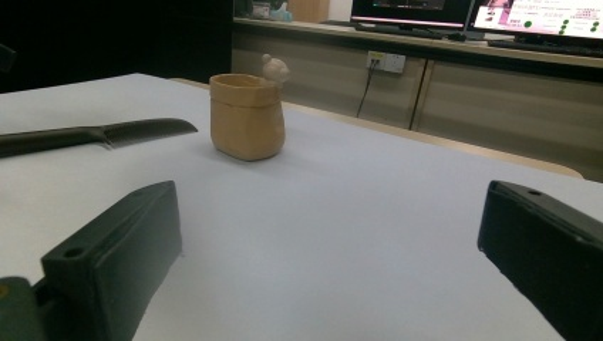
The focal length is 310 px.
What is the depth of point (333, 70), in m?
1.52
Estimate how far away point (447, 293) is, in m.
0.19
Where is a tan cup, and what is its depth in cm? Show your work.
Location: (248, 122)
Opposite edges: (211, 117), (282, 117)
Apparent size = 282 − 211 = 71 px
Actual size ≈ 7.5 cm
Distance = focal length × actual size ÷ apparent size = 310 × 7.5 ÷ 71 = 32.7 cm
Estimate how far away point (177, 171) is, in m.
0.30
